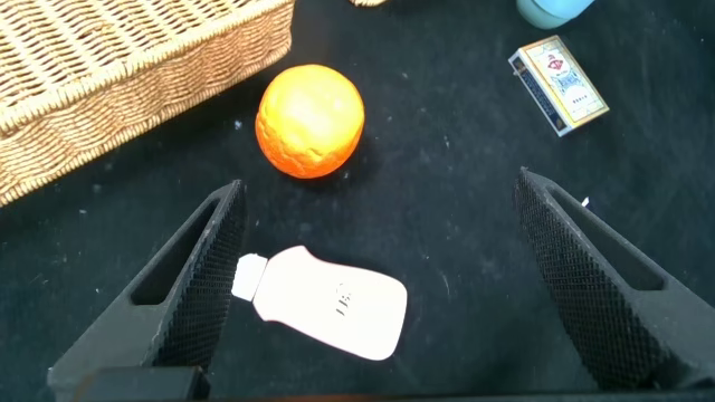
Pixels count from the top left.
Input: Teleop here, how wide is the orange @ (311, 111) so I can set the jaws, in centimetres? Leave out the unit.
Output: 7
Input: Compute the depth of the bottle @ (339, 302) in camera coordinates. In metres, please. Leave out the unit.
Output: 0.22
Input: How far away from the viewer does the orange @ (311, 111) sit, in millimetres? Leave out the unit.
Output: 218
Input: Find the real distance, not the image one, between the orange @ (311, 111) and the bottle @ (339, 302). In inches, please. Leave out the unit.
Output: 5
